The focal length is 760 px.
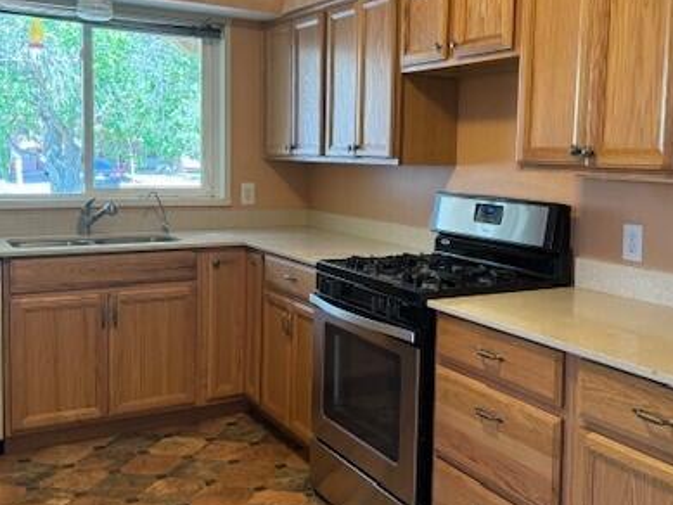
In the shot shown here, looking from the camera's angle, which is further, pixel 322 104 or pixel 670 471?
pixel 322 104

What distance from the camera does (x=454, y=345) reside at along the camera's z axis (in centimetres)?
225

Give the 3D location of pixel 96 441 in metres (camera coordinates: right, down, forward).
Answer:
(-1.07, 0.85, 3.63)

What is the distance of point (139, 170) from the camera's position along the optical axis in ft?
13.9

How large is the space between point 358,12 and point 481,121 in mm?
764

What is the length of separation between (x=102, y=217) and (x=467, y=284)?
232 centimetres

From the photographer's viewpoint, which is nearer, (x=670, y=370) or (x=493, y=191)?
(x=670, y=370)

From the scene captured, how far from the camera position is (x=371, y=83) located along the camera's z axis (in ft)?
10.6

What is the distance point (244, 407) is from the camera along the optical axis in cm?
399

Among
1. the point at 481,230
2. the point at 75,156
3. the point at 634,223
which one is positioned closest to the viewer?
the point at 634,223

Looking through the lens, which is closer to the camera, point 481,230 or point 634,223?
point 634,223

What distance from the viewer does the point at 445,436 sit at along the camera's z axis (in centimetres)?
231

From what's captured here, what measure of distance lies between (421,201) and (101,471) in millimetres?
1772

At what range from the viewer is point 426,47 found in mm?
2857

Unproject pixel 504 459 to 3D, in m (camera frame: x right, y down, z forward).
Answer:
(0.46, 0.56, 2.09)

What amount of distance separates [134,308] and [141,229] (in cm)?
72

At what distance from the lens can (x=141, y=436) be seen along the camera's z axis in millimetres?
3678

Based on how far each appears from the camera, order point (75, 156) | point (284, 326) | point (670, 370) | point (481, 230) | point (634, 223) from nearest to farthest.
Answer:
1. point (670, 370)
2. point (634, 223)
3. point (481, 230)
4. point (284, 326)
5. point (75, 156)

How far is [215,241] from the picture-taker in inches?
150

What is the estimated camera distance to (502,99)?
9.61ft

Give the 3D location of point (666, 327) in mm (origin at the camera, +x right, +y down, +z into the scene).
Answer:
(879, 201, 1970)

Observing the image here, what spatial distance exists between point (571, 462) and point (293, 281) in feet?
5.48

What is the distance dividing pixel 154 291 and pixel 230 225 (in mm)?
878
